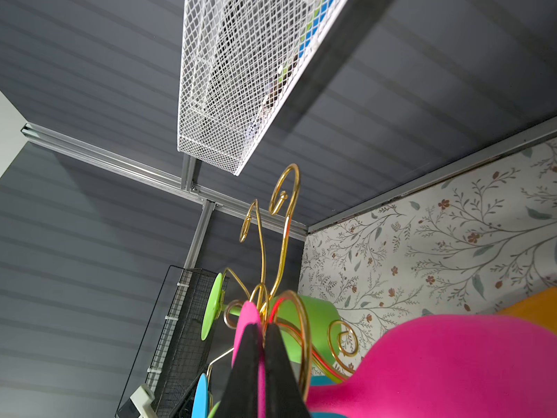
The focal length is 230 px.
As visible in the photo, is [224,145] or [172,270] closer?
[224,145]

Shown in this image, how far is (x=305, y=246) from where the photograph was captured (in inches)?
34.23

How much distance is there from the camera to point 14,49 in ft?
1.316

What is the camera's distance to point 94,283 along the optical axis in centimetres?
62.8

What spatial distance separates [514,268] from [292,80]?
358mm

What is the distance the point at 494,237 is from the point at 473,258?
39 mm

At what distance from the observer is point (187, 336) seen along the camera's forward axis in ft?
2.203

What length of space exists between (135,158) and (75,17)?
1.400 ft

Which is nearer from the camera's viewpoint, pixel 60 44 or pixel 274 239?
pixel 60 44

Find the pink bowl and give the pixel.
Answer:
[465, 362]

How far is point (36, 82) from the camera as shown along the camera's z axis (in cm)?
47.5

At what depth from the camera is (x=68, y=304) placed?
593 mm

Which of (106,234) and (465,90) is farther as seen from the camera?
(106,234)

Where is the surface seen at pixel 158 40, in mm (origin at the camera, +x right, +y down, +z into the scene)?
(-186, -244, 343)

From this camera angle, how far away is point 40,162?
64.6cm

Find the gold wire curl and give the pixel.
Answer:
(299,325)

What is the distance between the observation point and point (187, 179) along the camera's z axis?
28.22 inches

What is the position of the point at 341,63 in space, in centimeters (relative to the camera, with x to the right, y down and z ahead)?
(8.7, -19.2, 33.2)

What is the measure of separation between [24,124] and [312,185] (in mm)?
847
